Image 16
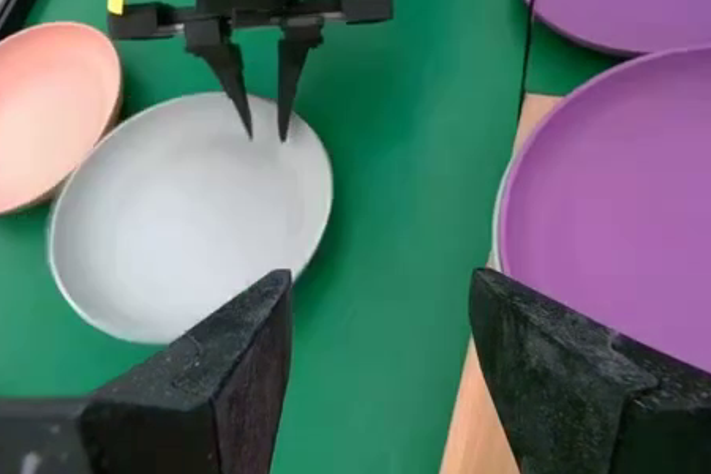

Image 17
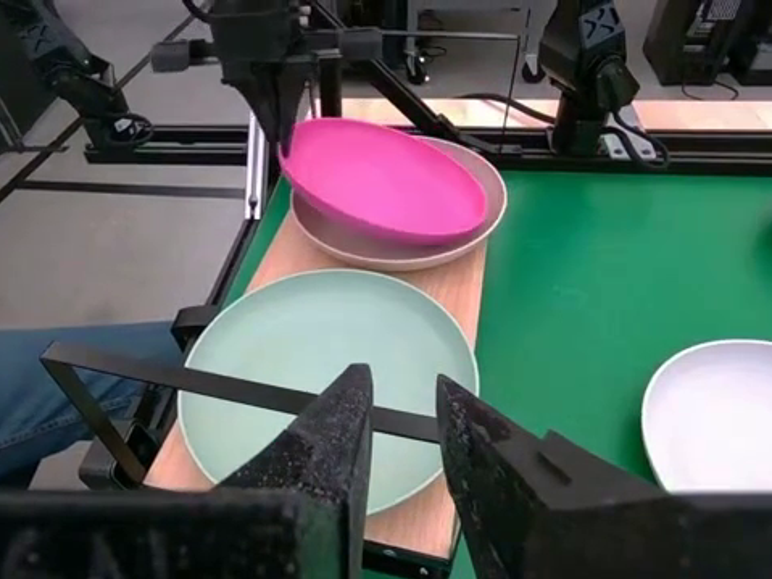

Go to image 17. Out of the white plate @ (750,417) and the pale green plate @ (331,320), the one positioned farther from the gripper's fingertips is the white plate.
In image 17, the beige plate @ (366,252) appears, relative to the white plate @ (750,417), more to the left.
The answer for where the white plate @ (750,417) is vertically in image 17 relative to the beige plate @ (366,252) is down.
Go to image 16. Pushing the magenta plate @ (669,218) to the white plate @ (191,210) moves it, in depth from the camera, farther
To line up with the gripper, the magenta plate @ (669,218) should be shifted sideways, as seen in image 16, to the left.
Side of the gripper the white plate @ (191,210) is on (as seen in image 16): left
